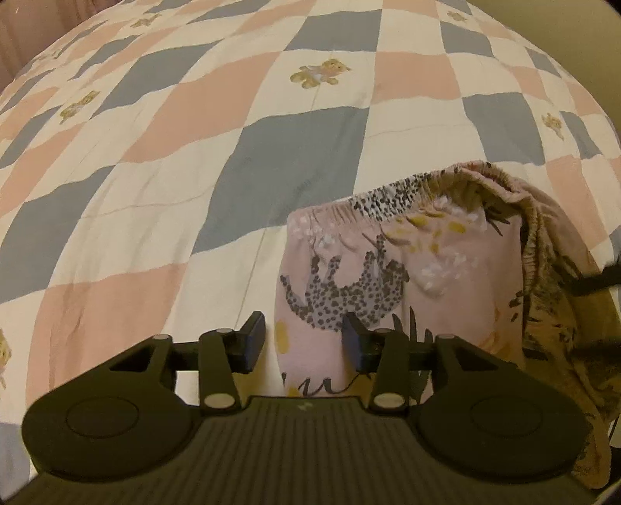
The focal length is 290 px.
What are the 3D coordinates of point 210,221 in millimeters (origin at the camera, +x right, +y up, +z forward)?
(-73, 20, 219)

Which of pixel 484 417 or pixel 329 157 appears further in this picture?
pixel 329 157

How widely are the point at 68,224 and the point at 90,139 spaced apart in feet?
0.41

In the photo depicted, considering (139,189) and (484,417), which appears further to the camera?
(139,189)

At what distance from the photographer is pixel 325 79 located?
0.937ft

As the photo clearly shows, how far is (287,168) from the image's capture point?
235 mm

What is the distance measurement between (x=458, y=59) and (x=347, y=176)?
1.129 feet

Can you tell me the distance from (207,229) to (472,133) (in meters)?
0.28

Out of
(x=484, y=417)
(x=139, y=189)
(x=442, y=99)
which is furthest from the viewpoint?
(x=442, y=99)

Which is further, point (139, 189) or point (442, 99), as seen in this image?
point (442, 99)

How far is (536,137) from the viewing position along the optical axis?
259 millimetres

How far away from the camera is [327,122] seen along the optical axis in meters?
0.26

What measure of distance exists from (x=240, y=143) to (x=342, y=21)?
12.10 inches

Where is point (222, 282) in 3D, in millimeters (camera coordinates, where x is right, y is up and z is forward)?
(-57, -26, 195)

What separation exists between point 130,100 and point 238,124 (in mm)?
175

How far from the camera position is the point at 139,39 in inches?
15.38

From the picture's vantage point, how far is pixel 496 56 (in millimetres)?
370

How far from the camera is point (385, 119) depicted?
261mm

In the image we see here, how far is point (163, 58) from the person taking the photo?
0.33m

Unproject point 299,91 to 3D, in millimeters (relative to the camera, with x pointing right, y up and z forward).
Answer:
(-5, 164, 274)

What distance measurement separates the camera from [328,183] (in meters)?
0.22

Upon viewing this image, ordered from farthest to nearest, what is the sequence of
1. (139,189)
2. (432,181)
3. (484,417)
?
1. (139,189)
2. (432,181)
3. (484,417)

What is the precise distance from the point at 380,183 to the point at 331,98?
12.6cm
